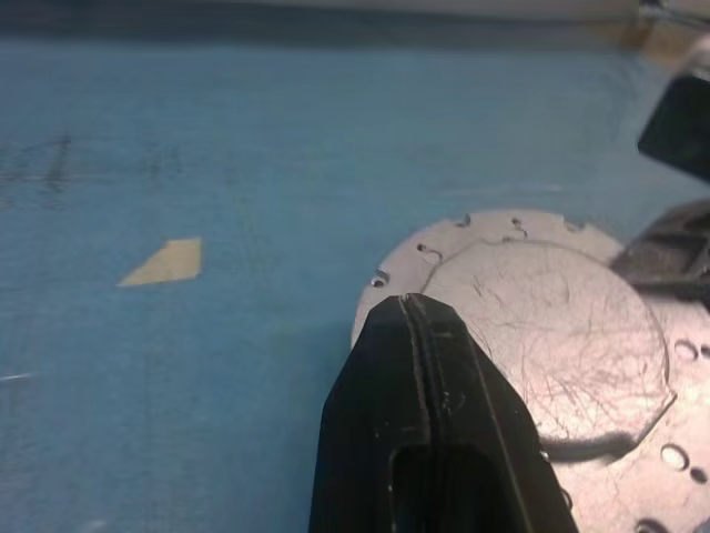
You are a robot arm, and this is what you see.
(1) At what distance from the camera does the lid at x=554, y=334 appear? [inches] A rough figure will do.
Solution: around 4 in
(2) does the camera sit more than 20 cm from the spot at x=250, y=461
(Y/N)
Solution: N
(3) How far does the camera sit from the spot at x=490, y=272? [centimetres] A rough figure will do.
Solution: around 12 cm
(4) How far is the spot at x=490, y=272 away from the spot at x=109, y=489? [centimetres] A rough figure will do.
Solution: around 12 cm
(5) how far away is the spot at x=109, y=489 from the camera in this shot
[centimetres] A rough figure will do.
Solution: around 11 cm
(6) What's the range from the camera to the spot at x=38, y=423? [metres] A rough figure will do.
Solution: around 0.12 m
